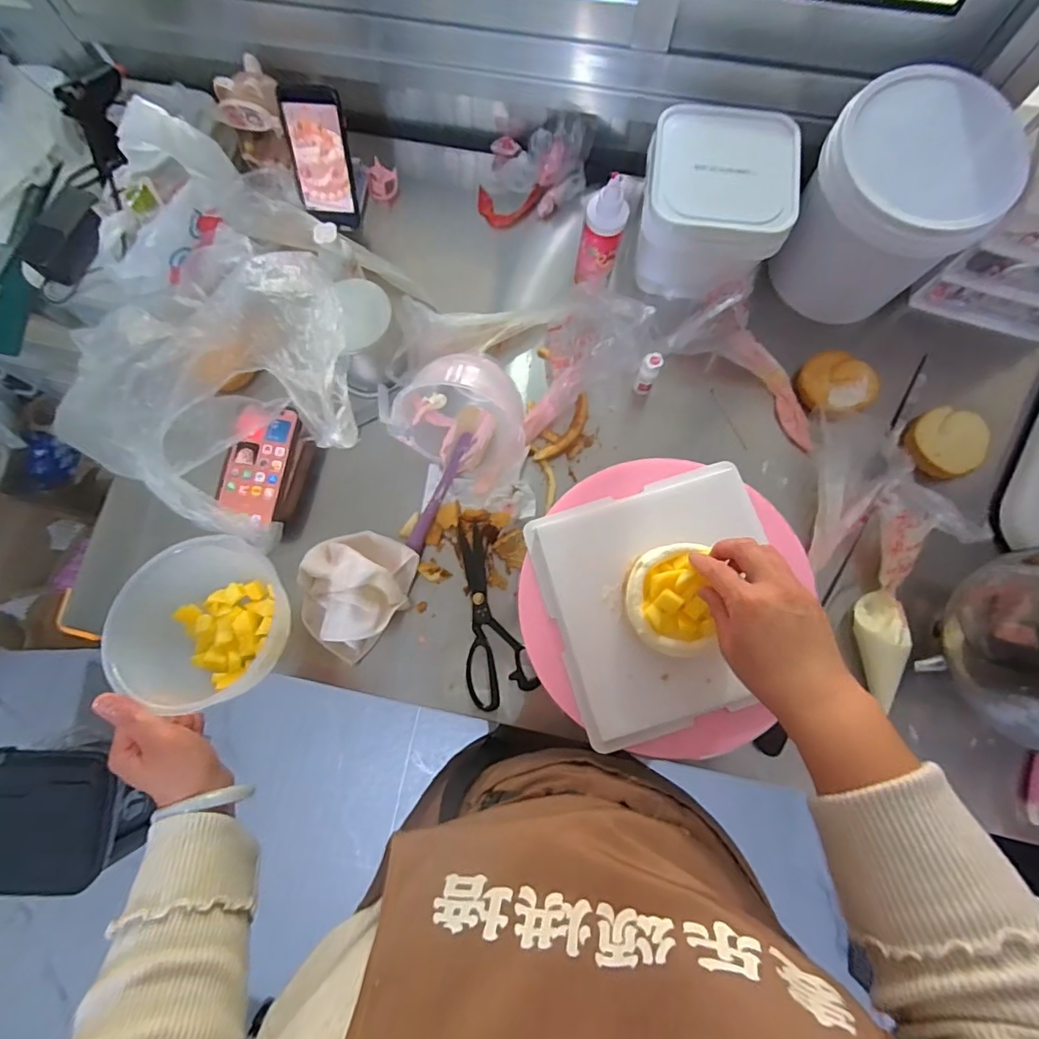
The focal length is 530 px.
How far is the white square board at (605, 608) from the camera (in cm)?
50.9
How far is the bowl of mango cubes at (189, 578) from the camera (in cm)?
50.3
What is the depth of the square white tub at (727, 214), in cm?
67.5
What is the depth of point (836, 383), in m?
0.66
